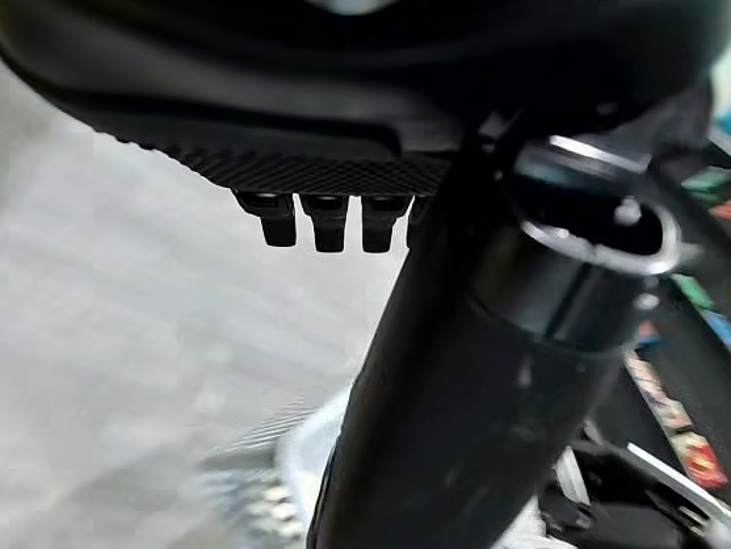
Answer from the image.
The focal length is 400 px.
Prompt: Kindly provide the distance between the surface at (365, 177) and the surface at (383, 112). [millimetres]
Response: 21

Prompt: Please give distance of the surface at (137, 159) from the surface at (456, 449). [millimetres]
Response: 1180

Prompt: Estimate how far the surface at (494, 323) lies from the surface at (377, 453) in the physical scene. [millimetres]
Response: 33

Prompt: Hey, which is nearer the camera, the surface at (399, 371) or the surface at (137, 159)?
Response: surface at (399, 371)

Prompt: How far from the camera would you say the surface at (494, 323) is in millimetres?
Response: 51

Prompt: Quick one: the surface at (383, 112) or the surface at (365, 177), which is farther out from the camera?
Response: surface at (365, 177)

